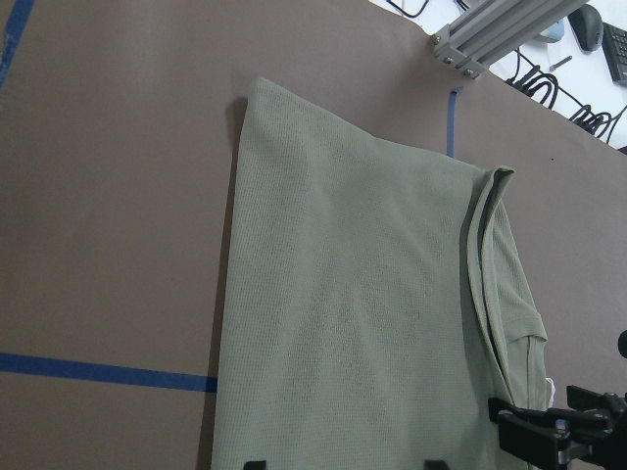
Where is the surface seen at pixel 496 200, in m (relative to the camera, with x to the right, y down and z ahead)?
(0.199, -0.041, 0.499)

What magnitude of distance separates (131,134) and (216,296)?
129mm

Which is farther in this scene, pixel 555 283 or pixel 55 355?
pixel 555 283

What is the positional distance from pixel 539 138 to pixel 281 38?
373 millimetres

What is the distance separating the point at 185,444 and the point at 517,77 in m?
0.708

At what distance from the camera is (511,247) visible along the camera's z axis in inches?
20.04

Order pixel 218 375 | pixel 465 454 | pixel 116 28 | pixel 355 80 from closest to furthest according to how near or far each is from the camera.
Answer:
pixel 218 375, pixel 116 28, pixel 465 454, pixel 355 80

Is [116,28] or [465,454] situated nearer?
[116,28]

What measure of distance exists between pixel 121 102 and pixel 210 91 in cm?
7.0

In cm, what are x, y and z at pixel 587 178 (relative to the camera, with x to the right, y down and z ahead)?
(38.1, -8.2, 63.3)

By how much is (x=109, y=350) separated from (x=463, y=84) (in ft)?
1.536

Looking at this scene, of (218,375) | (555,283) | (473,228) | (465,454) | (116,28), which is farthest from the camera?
(555,283)

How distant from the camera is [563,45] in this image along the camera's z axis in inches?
35.51

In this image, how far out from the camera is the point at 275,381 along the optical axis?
1.077ft

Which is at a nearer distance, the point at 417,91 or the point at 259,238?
the point at 259,238

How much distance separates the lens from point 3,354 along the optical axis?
25.6 cm

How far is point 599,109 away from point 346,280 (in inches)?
31.94

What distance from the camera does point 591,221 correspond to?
613mm

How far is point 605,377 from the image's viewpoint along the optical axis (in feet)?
1.791

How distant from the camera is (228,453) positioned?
29.6 cm

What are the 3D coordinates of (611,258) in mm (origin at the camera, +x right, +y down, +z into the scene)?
(404, 29, 616)

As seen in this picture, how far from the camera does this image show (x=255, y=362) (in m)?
0.324

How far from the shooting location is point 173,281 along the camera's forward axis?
0.313m
